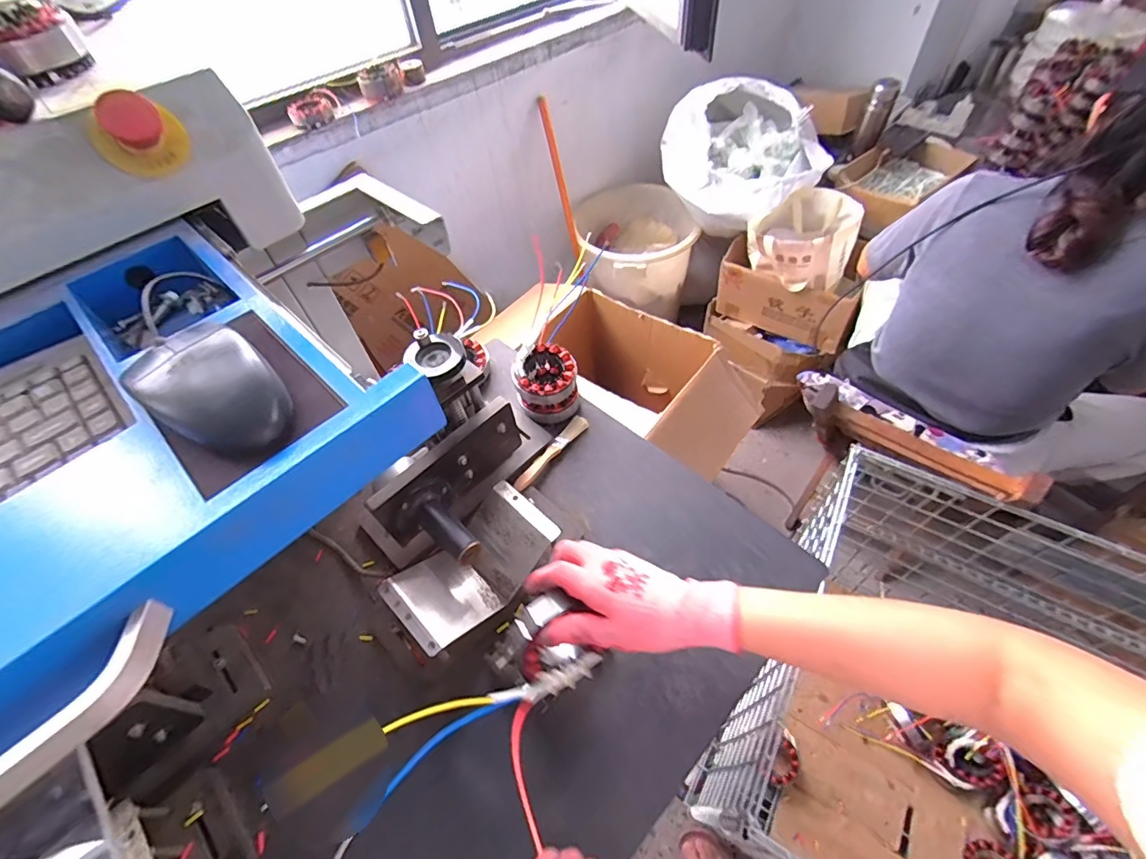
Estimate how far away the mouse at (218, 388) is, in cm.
27.0
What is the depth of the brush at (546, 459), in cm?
68.6
